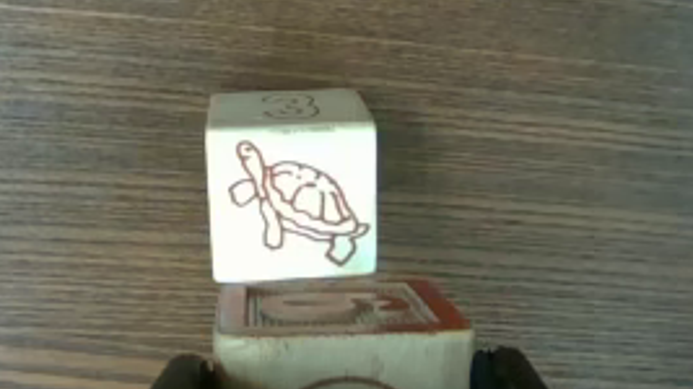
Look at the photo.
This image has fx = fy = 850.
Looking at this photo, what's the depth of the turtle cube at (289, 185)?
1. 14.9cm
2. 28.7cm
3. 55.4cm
1

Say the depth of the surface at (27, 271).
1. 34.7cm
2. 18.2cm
2

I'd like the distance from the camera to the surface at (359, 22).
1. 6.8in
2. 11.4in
1

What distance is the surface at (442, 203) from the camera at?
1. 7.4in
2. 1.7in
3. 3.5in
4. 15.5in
1

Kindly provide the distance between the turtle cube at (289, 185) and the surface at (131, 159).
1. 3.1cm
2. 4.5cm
2

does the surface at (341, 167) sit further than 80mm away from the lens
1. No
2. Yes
2

